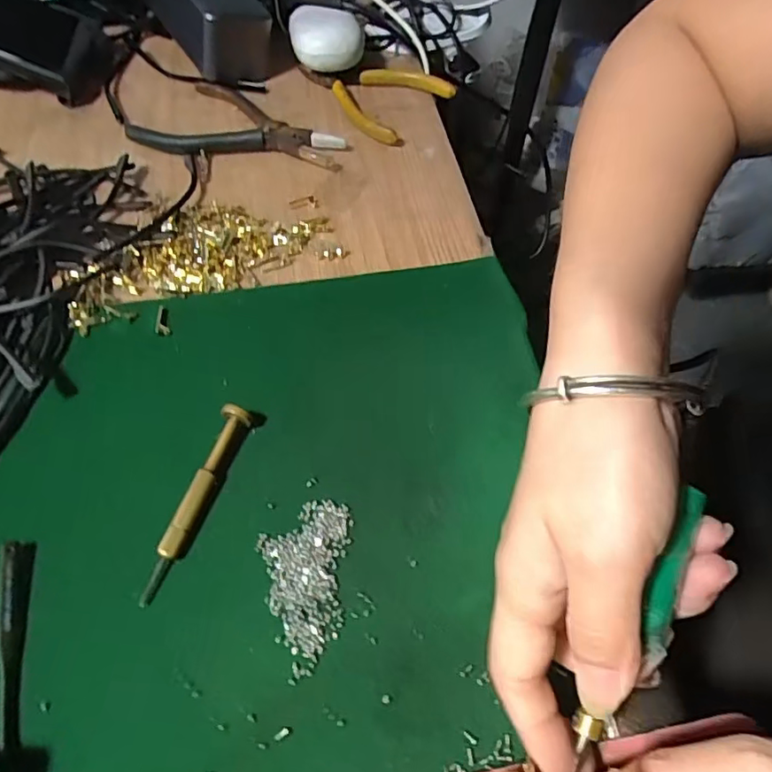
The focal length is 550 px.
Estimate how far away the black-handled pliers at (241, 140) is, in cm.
40.1
